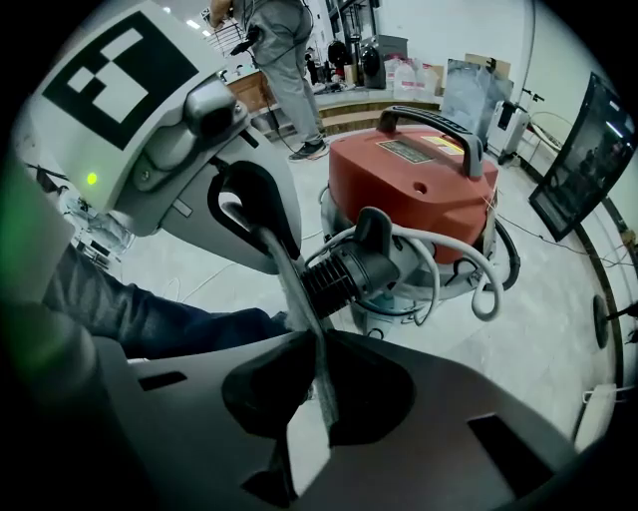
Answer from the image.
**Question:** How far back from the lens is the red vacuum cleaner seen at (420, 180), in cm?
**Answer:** 10.6 centimeters

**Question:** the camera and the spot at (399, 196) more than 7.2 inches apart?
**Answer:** no

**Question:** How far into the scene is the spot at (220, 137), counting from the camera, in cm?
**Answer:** 7.0 centimeters

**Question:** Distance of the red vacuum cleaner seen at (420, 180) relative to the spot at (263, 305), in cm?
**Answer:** 60.3 centimeters

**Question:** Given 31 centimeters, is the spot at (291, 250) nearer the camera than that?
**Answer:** yes

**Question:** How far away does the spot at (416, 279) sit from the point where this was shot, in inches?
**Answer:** 6.3 inches

